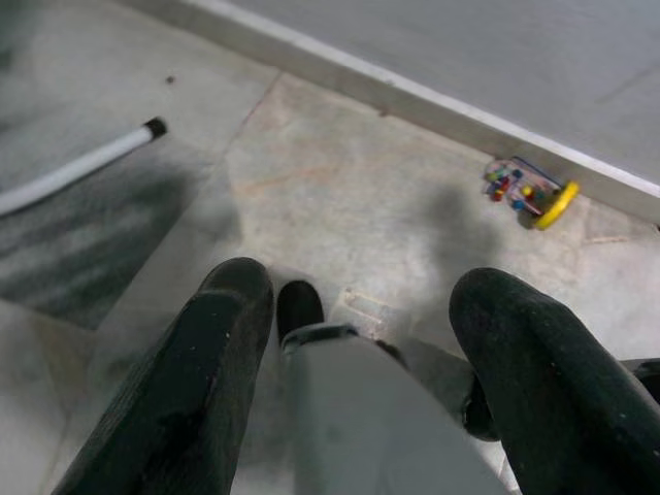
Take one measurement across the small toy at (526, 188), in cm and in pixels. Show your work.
Actual size ≈ 7.2 cm
Endpoints: (514, 209), (539, 169)
Size in pixels = √((539 − 514)² + (209 − 169)²) = 47 px
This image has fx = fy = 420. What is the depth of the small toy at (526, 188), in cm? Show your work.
Depth = focal length × actual size / size in pixels = 420 × 7.2 / 47 = 64.3 cm
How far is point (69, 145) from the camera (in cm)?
65.3
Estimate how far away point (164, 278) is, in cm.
63.7
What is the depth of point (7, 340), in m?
0.606
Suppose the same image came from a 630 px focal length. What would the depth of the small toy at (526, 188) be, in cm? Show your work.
Depth = focal length × actual size / size in pixels = 630 × 7.2 / 47 = 96.5 cm
